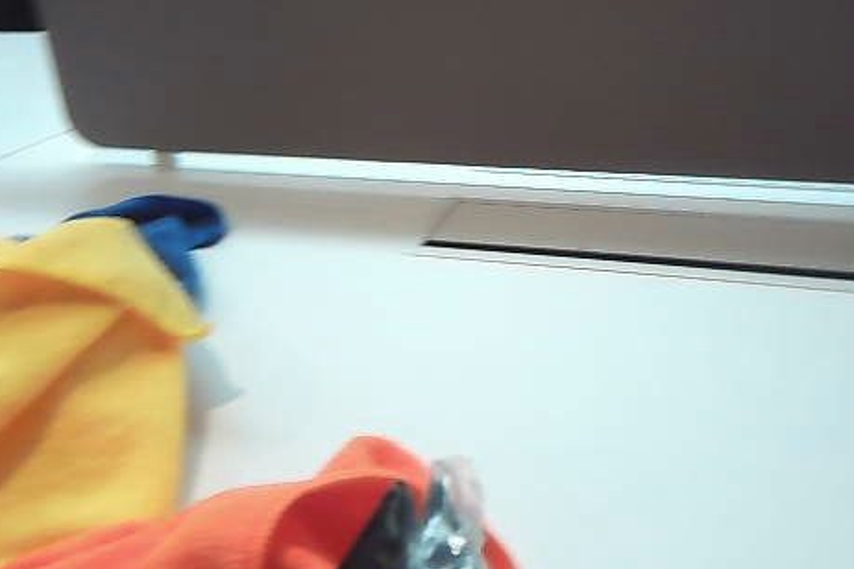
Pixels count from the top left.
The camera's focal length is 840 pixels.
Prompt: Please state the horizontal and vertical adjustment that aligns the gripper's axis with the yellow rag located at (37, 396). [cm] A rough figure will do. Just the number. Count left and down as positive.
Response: (20, 19)

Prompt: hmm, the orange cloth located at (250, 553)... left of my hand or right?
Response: left

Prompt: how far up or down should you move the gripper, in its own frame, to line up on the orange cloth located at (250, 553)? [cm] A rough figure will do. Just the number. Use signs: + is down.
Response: 15

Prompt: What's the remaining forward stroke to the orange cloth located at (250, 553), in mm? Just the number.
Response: 91

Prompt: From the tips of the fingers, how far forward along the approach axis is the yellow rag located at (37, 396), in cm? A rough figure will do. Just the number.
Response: 20

